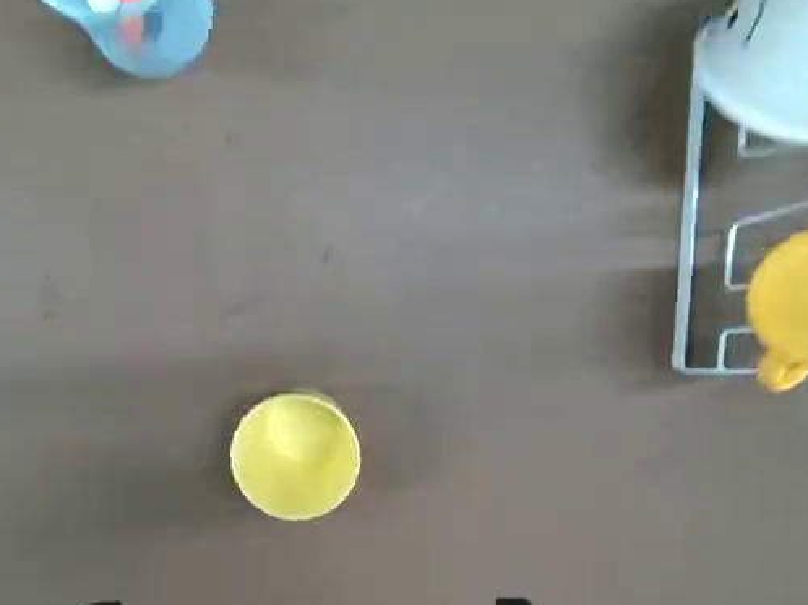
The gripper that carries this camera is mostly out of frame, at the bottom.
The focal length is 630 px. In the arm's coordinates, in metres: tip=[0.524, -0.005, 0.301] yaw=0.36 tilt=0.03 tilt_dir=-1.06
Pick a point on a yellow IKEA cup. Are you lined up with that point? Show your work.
Yellow IKEA cup: at (296, 445)
Where the gripper would land: (338, 402)
Gap right in the image: about -0.029 m
Gap up in the image: about -0.028 m
Image right, in the arm's axes = (cos(yaw), sin(yaw)) = (cos(0.36), sin(0.36)) = (0.936, 0.352)
Image up, in the arm's axes = (-sin(yaw), cos(yaw)) = (-0.352, 0.936)
Move = gap right * image right + gap up * image up = -0.029 * (0.936, 0.352) + (-0.028) * (-0.352, 0.936) = (-0.017, -0.036) m
Target = tip + move = (0.524, -0.005) + (-0.017, -0.036) = (0.507, -0.041) m
Distance to move = sqrt((-0.017)^2 + (-0.036)^2) = 0.040 m
Lined up (within 0.02 m)? 0.040 >= 0.02, so no
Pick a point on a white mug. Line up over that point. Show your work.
White mug: at (782, 62)
Where the gripper would land: (338, 402)
Gap right in the image: about 0.218 m
Gap up in the image: about 0.185 m
Image right, in the arm's axes = (cos(yaw), sin(yaw)) = (cos(0.36), sin(0.36)) = (0.936, 0.352)
Image up, in the arm's axes = (-sin(yaw), cos(yaw)) = (-0.352, 0.936)
Move = gap right * image right + gap up * image up = 0.218 * (0.936, 0.352) + 0.185 * (-0.352, 0.936) = (0.139, 0.250) m
Target = tip + move = (0.524, -0.005) + (0.139, 0.250) = (0.663, 0.245) m
Distance to move = sqrt(0.139^2 + 0.250^2) = 0.286 m
Lined up before the move (within 0.02 m)? 0.286 >= 0.02, so no
